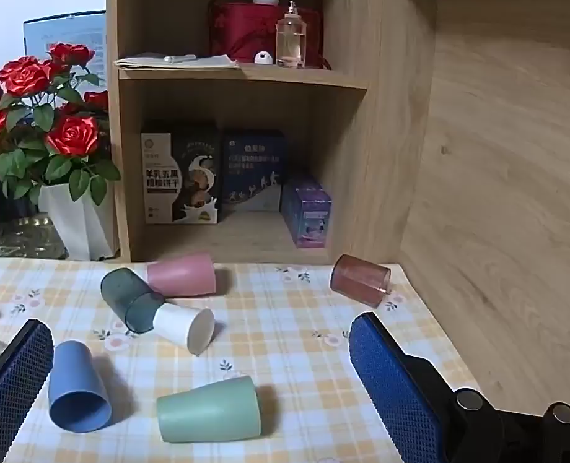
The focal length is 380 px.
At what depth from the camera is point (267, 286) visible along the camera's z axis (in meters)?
0.674

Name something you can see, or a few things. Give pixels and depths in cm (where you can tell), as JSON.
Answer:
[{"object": "white cup", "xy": [186, 327], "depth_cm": 47.1}, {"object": "blue cup", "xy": [78, 397]}, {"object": "green cup", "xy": [209, 410], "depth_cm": 36.1}]

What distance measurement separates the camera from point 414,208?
2.379 ft

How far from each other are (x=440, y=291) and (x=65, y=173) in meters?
0.661

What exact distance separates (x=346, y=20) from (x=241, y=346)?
2.020 ft

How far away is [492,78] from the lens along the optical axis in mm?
473

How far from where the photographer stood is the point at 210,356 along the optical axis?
0.505 metres

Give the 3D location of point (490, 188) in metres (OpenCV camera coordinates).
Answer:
(0.310, -0.059, 0.508)

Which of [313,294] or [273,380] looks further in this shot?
[313,294]

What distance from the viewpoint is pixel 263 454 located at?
37.8cm

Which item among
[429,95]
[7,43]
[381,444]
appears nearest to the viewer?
[381,444]

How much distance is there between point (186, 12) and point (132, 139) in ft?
1.182

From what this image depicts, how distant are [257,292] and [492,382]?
0.420 metres

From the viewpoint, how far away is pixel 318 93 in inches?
33.88

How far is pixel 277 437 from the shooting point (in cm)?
40.2

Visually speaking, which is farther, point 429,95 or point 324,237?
point 324,237

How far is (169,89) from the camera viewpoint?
0.871m

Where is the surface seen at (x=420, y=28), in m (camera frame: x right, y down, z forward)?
(0.258, -0.347, 0.580)
